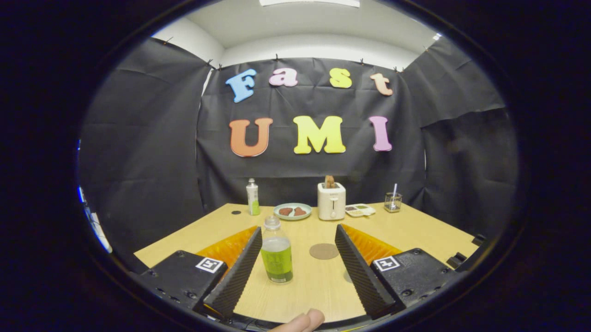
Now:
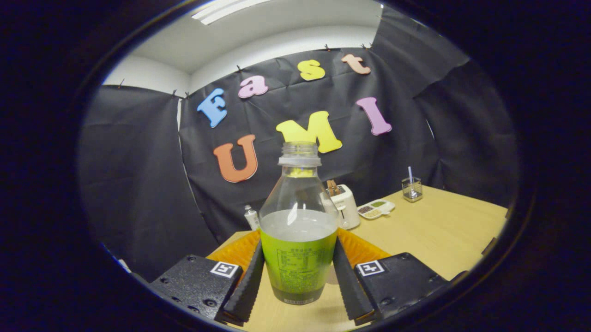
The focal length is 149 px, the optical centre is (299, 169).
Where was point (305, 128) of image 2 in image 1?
[319, 127]
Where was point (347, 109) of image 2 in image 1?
[360, 121]
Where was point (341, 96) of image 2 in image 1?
[358, 109]
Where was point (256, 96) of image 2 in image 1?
[285, 86]
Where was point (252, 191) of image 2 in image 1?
[254, 168]
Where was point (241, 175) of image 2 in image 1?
[249, 151]
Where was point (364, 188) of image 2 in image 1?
[352, 192]
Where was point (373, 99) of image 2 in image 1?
[384, 119]
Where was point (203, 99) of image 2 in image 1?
[234, 75]
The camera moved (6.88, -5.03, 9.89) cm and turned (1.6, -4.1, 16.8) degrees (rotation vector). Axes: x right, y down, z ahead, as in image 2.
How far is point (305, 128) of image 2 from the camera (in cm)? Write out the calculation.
In image 1: (319, 127)
Lens distortion: too large to triangulate
Depth by eye ≈ 86.3 cm
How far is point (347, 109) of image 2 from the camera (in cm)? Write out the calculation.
In image 1: (360, 121)
Lens distortion: too large to triangulate
Depth by eye ≈ 83.3 cm
